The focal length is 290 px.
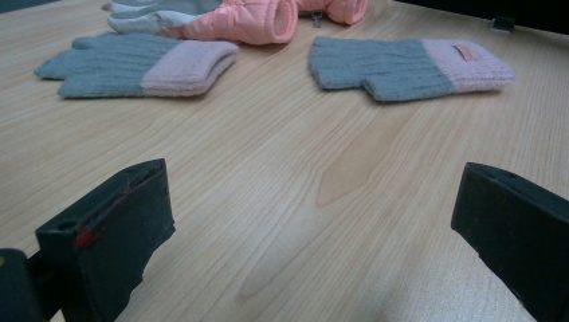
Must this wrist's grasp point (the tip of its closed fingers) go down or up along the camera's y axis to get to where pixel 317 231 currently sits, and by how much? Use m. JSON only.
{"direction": "down", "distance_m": 0.027}

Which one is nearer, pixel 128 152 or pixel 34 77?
pixel 128 152

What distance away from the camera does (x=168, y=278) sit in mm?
124

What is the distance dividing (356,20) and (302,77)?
148mm

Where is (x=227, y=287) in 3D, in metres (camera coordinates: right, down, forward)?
(-0.024, 0.053, 0.122)

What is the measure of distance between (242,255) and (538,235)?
0.345 feet

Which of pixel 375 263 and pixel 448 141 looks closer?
pixel 375 263

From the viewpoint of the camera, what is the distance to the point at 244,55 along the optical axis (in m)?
0.280

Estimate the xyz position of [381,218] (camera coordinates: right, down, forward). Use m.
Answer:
(0.049, 0.029, 0.148)

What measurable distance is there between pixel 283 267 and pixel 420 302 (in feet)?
0.190

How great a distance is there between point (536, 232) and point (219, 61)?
9.21 inches

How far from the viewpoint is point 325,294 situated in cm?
12.0

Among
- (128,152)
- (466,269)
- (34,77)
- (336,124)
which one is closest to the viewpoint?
(466,269)

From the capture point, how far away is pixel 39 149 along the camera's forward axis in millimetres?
182

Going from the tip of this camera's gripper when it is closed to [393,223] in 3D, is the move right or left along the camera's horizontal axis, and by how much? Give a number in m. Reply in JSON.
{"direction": "right", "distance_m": 0.045}

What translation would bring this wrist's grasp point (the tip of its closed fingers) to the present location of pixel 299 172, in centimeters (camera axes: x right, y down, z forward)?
(-0.1, -0.1, 5.7)

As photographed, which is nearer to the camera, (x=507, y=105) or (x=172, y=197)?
(x=172, y=197)

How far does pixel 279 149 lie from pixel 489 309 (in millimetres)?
128

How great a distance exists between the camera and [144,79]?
22.2cm

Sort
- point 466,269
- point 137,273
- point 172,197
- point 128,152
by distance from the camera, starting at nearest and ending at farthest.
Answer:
point 137,273 → point 466,269 → point 172,197 → point 128,152

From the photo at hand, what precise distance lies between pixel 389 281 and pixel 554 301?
0.068 metres

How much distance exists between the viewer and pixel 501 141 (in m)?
0.192

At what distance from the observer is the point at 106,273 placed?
6.2cm

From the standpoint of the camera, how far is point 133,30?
0.294 meters

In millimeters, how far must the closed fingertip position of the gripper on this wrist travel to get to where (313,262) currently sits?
42

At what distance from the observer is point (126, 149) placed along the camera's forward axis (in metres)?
0.183

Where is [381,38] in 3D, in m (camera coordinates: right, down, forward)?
(0.106, -0.134, 0.316)
